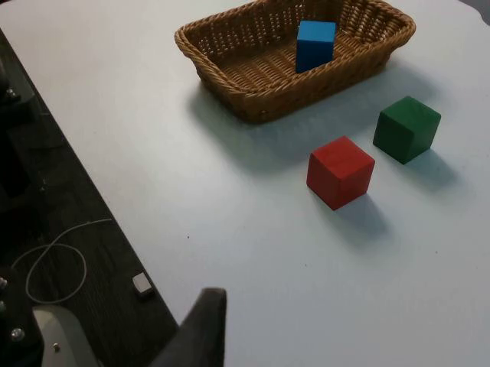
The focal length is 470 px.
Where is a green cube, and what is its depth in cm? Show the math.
Pixel: (407, 124)
Opposite edges: (390, 154), (421, 102)
Size in the image = √((421 - 390)² + (154 - 102)²) = 61 px
Real size ≈ 6.9 cm
Depth = focal length · real size / size in the image = 470 · 6.9 / 61 = 53.2 cm
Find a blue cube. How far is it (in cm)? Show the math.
Pixel: (315, 34)
Opposite edges: (297, 46), (333, 48)
Size in the image = √((333 - 297)² + (48 - 46)²) = 36 px
Real size ≈ 4.8 cm
Depth = focal length · real size / size in the image = 470 · 4.8 / 36 = 62.7 cm
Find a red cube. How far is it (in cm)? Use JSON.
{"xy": [341, 167], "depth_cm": 48.6}
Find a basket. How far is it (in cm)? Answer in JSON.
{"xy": [240, 49], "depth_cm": 70.4}
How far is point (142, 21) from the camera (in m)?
0.794
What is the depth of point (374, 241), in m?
0.483
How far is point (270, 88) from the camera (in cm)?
55.1
